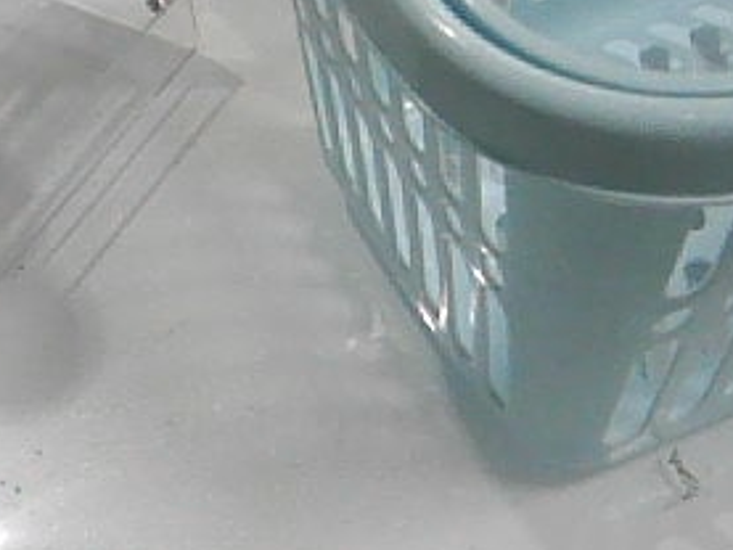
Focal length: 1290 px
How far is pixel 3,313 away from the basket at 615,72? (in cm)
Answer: 26.9
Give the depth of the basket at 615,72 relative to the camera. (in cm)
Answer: 23.7
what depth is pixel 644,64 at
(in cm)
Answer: 49.6
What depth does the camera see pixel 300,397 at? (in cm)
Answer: 41.6
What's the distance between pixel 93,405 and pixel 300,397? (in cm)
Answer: 6.7
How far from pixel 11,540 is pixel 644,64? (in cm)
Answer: 28.5
